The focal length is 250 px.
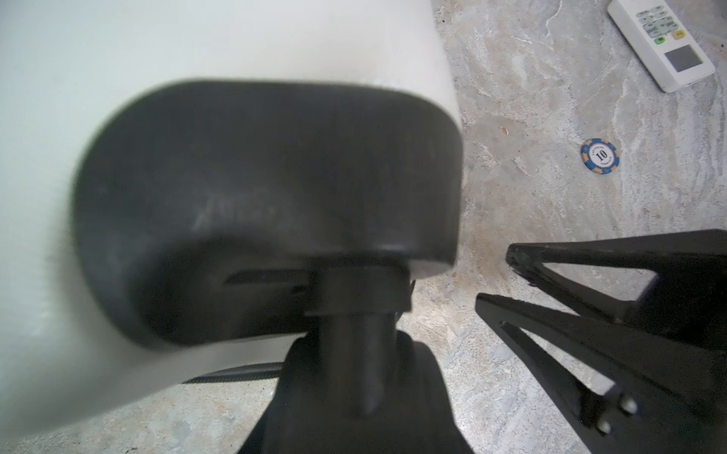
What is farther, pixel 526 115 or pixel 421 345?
pixel 526 115

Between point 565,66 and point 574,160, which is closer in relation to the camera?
point 574,160

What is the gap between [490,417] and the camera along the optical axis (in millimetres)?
228

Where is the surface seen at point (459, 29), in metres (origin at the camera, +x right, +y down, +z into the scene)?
(0.137, -0.249, 0.321)

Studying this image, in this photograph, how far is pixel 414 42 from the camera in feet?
0.167

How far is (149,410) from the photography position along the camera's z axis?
221 millimetres

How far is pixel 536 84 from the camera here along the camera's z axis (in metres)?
0.307

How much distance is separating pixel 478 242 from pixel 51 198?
0.935ft

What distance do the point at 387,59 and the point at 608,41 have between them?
0.465m

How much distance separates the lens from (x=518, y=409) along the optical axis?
0.754 ft

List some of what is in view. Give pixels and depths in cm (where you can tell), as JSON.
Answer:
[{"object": "white remote control", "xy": [661, 42]}, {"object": "black wheel housing", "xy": [275, 197]}, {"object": "blue poker chip", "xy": [600, 156], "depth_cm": 28.7}]

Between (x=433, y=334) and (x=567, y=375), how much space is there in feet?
0.399

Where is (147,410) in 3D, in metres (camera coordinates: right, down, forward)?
(-0.178, 0.138, 0.221)

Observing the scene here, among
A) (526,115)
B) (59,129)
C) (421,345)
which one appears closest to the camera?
(59,129)

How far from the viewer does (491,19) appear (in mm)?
326

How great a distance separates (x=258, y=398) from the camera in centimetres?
22.5

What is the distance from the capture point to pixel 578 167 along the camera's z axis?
0.284m

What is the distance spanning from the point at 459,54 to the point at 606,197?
227 mm
